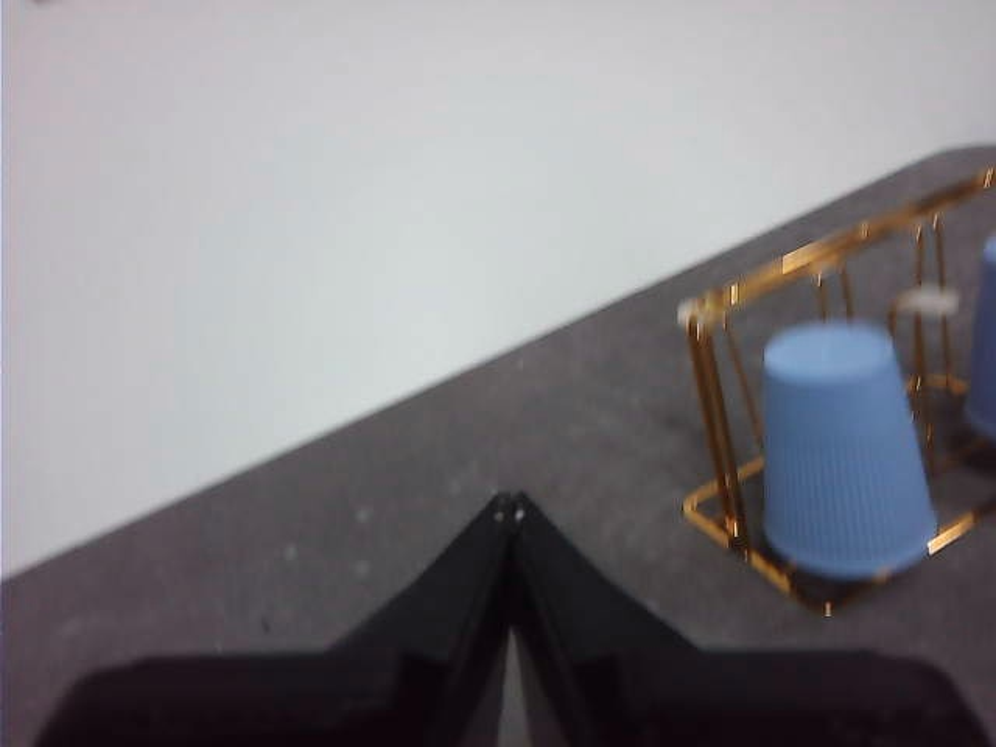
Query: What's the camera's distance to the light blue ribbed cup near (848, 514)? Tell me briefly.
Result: 33.5 centimetres or so.
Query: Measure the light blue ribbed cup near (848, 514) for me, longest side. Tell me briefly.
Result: Roughly 12.4 centimetres at its longest.
